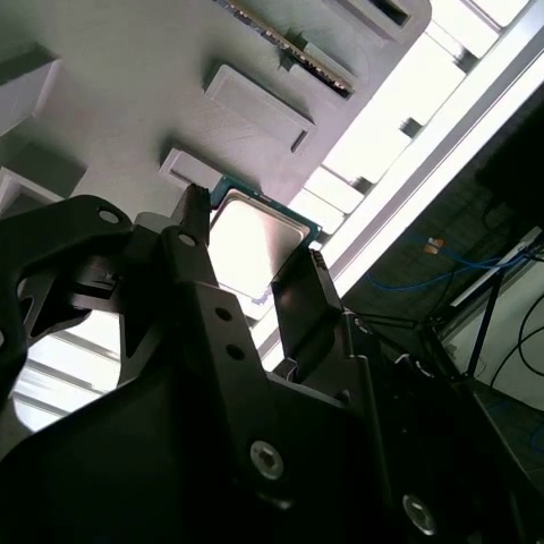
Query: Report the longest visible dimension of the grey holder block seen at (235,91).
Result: About 57 mm.
